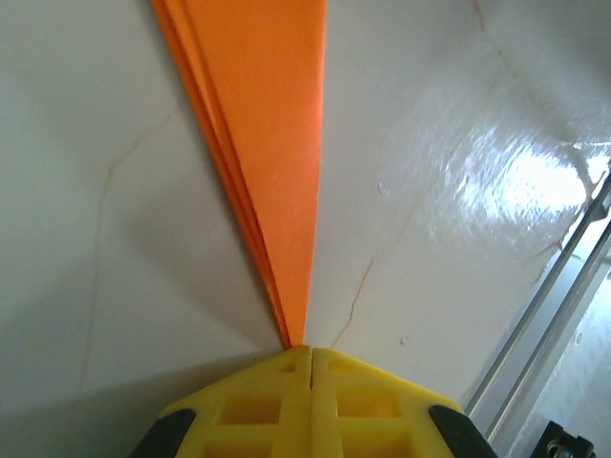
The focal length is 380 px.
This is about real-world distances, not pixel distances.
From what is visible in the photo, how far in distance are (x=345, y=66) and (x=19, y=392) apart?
87 millimetres

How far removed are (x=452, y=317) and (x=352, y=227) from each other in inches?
2.43

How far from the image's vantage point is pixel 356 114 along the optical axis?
0.289ft

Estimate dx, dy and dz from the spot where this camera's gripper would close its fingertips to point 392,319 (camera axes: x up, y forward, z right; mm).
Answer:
(8, 18, 24)

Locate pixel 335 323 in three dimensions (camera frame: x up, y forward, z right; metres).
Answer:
(-0.025, 0.098, 0.008)

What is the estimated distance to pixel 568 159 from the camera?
160mm

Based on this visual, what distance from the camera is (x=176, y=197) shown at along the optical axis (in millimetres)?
68

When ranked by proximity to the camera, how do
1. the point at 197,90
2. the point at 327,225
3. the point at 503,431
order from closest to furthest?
1. the point at 197,90
2. the point at 327,225
3. the point at 503,431

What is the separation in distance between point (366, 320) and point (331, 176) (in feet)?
0.14

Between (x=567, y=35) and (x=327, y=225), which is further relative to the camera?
(x=567, y=35)

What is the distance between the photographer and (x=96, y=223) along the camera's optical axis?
0.06 metres

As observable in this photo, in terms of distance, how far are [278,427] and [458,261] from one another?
3.53 inches

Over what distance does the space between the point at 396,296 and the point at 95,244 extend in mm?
80

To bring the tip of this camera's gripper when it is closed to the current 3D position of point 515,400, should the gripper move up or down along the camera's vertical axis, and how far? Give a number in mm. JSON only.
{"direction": "down", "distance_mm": 46}

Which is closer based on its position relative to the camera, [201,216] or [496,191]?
[201,216]

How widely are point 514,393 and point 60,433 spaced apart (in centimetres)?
18.2

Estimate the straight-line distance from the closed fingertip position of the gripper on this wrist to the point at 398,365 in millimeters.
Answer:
38

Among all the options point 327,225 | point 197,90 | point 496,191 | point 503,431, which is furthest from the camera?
point 503,431

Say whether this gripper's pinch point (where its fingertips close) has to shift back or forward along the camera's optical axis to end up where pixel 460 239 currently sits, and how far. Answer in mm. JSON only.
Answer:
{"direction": "forward", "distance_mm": 30}

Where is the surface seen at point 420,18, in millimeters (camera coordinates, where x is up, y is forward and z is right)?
(53, 94, 29)

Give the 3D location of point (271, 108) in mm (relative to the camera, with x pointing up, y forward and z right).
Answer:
(24, 73, -7)

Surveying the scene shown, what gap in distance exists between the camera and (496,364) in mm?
159

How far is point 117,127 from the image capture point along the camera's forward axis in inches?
2.38

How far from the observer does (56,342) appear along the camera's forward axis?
6.2 centimetres

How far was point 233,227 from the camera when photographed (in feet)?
0.25

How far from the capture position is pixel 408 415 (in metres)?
0.06

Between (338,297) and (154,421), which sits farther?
(338,297)
